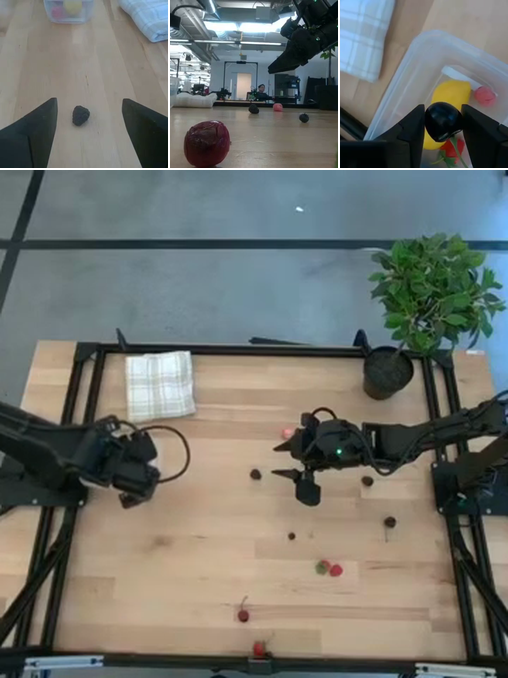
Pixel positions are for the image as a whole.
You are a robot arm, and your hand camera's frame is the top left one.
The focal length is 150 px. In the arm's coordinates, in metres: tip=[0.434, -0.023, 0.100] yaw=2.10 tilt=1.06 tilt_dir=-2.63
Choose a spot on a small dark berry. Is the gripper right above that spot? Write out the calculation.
Small dark berry: pixel (81, 115)
Spot straight below the gripper: (81, 153)
Offset right in the picture ≈ 0.001 m
Offset up in the picture ≈ 0.045 m
Picture right, in the arm's axes = (cos(yaw), sin(yaw)) = (cos(2.10), sin(2.10)) = (-0.505, 0.863)
Picture up, in the arm's axes = (-sin(yaw), cos(yaw)) = (-0.863, -0.505)
Move = offset right × picture right + offset up × picture up = 0.001 × (-0.505, 0.863) + 0.045 × (-0.863, -0.505) = (-0.039, -0.022) m
New position = tip + move = (0.434, -0.023) + (-0.039, -0.022) = (0.395, -0.045) m
Length of the move = √((-0.039)² + (-0.022)²) = 0.045 m
Lined up (within 0.02 m)? 0.045 ≥ 0.02, so no
